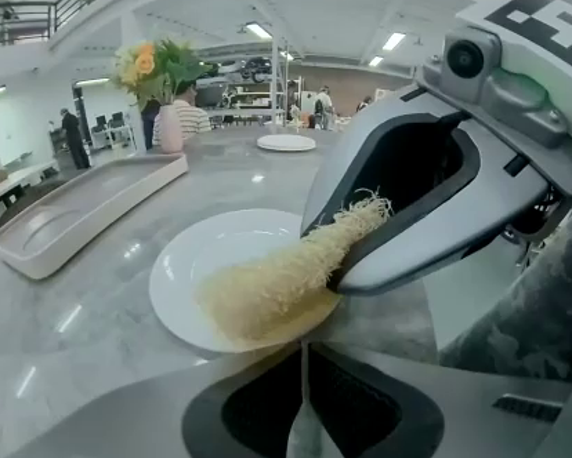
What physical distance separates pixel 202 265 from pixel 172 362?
0.079m

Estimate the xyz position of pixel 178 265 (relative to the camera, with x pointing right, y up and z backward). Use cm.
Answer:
(-9.1, -3.0, -16.6)

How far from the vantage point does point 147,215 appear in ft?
0.809

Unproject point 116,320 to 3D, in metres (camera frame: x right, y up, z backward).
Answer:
(-0.126, -0.065, -0.123)

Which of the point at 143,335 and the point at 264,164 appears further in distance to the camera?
the point at 264,164

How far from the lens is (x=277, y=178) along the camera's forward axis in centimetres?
34.2

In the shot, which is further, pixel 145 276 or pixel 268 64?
pixel 268 64

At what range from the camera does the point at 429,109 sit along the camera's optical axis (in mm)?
102

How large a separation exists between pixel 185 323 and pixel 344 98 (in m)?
6.116

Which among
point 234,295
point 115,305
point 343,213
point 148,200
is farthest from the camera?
point 148,200

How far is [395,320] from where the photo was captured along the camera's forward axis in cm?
12.4

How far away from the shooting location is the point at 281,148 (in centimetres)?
49.3

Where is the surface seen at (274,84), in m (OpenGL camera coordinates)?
(-0.159, 1.696, -2.209)

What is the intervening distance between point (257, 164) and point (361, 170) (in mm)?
330

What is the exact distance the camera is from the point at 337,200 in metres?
0.107

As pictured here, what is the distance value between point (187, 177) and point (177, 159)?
0.170 ft

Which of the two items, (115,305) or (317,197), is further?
(115,305)

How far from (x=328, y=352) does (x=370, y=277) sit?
3.9 centimetres

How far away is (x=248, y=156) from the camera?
0.461 metres

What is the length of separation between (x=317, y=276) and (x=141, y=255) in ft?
0.587

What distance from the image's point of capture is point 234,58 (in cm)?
222.6

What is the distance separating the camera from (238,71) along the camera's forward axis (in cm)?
218.8

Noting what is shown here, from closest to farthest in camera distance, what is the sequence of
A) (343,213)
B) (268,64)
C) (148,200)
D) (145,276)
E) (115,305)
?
(343,213) → (115,305) → (145,276) → (148,200) → (268,64)
